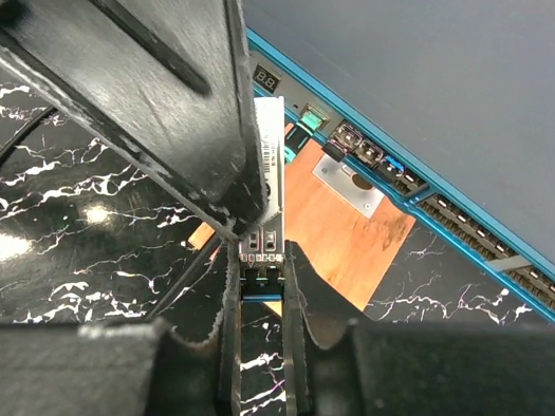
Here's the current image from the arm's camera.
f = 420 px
Estimate the depth separation of pixel (164,294) relative to pixel (173,16). (in centimeters)
Answer:
About 37.3 cm
Check whether the distance from the camera to pixel (65,45) is below 20 cm. (Y/N)
Answer:
Y
Which is the more distant of pixel (86,19) and pixel (510,6)?
Answer:
Pixel (510,6)
Do you think pixel (0,184) or pixel (266,250) is closer to the camera?
Answer:
Pixel (266,250)
From pixel (510,6), how far is pixel (173,16) (centimeters)?
Answer:
About 28.2 cm
Pixel (266,250) and pixel (86,19): distance (centimeters)?
Answer:
About 7.7 cm
